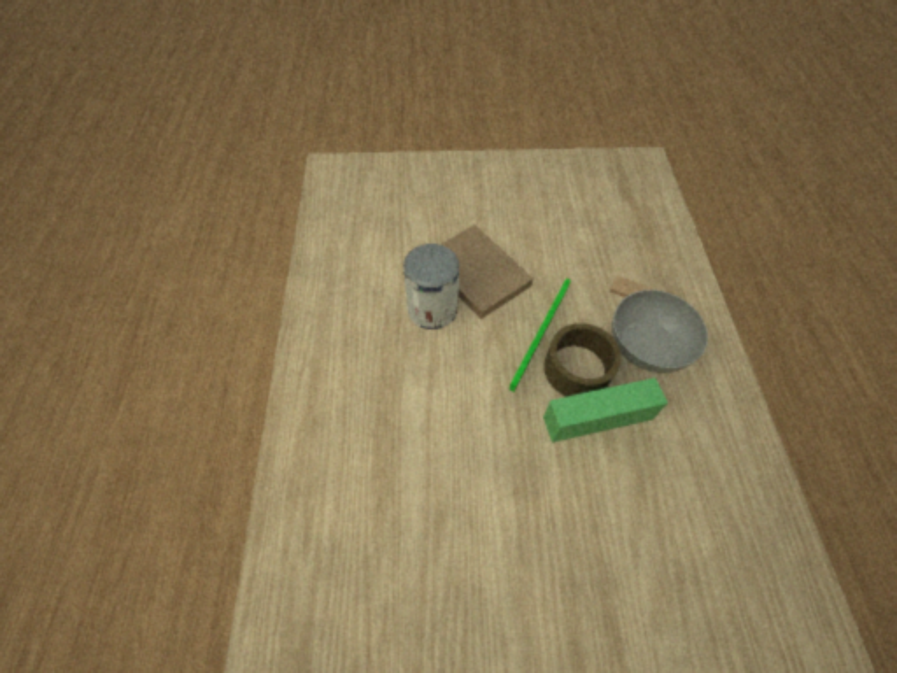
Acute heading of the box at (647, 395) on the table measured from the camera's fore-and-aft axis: 76 deg
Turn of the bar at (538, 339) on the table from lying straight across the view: 62 deg
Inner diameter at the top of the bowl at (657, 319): 0.122m
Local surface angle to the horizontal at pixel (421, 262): 0 deg
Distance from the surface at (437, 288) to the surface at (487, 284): 0.130m
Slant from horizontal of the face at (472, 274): 0 deg
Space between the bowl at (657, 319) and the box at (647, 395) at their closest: 0.020m
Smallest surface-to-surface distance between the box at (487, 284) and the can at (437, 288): 0.009m
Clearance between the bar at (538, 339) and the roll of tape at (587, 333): 0.017m
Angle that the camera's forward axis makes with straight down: 32 deg
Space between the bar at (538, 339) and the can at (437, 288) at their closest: 0.118m
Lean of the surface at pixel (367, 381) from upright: 90 deg
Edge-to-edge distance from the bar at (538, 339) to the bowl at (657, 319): 0.079m
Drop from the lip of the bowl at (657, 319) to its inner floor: 0.043m
